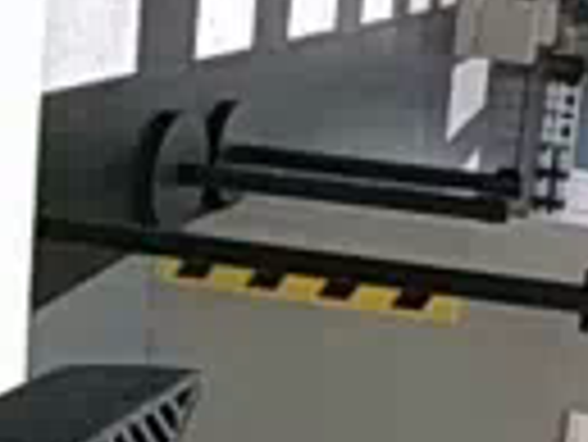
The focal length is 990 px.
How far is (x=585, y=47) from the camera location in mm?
12030

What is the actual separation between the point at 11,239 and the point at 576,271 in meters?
2.24

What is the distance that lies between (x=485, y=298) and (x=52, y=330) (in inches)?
39.79

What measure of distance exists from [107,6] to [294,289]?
2.772 feet

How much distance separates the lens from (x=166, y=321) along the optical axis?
109.45 inches

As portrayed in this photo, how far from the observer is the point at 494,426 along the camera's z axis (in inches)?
100.95

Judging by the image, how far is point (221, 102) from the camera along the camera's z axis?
2.99 meters

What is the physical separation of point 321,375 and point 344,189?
48.6 cm

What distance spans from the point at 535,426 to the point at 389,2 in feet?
8.86

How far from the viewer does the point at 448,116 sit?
22.526 ft

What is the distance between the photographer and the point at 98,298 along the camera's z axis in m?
2.48

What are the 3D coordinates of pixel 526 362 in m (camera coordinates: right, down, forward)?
(0.585, 0.363, 2.506)

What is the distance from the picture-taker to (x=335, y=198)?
2607 millimetres

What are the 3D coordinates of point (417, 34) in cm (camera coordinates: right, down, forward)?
(67.1, -103.3, 545.3)

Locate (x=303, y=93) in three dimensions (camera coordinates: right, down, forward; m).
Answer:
(0.040, -0.468, 3.701)

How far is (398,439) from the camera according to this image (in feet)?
8.70

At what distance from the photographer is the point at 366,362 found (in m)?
2.64

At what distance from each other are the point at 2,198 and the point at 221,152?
2.31 m
